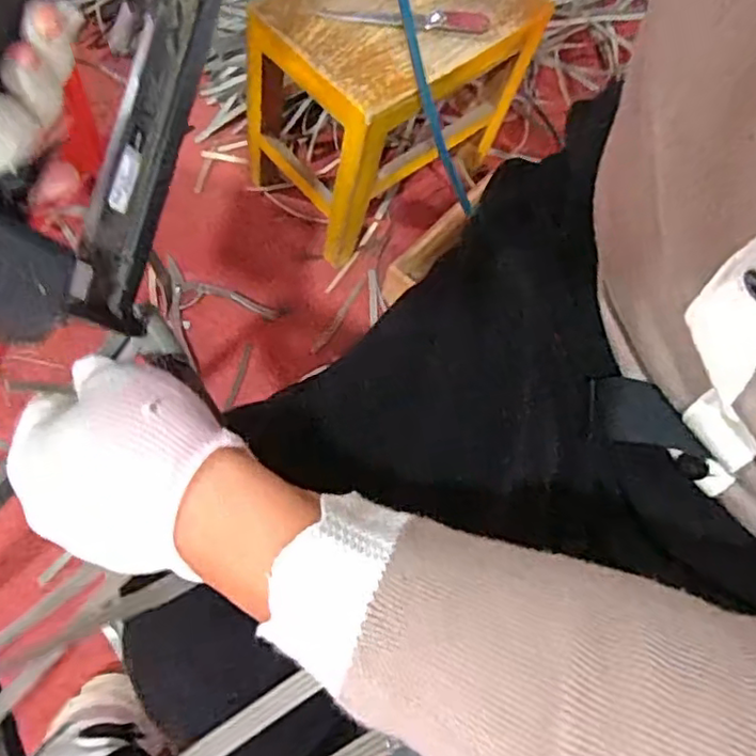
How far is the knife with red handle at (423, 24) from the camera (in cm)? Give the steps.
Opposite edges: (320, 12), (492, 25)
Actual size ~ 18.0 cm
Apparent size = sqrt((492 - 320)**2 + (25 - 12)**2) = 172 px
Focal length ~ 670 px
Depth = focal length * actual size / apparent size = 670 * 18.0 / 172 = 70.1 cm
